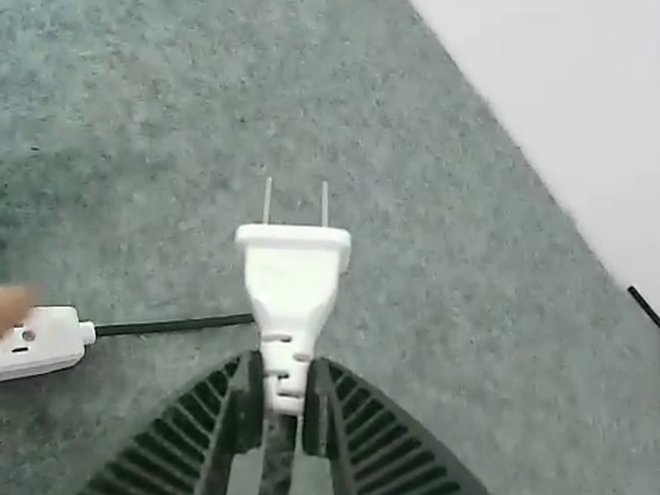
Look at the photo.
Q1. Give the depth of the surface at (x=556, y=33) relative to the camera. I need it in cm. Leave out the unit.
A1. 49.6

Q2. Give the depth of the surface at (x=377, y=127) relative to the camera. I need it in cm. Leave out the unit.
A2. 48.2

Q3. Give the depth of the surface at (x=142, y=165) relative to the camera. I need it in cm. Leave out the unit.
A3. 38.1

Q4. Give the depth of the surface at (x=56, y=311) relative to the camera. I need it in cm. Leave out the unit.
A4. 30.9

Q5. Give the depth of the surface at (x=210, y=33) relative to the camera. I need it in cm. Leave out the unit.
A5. 44.6

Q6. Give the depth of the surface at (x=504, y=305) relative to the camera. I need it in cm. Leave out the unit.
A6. 46.7

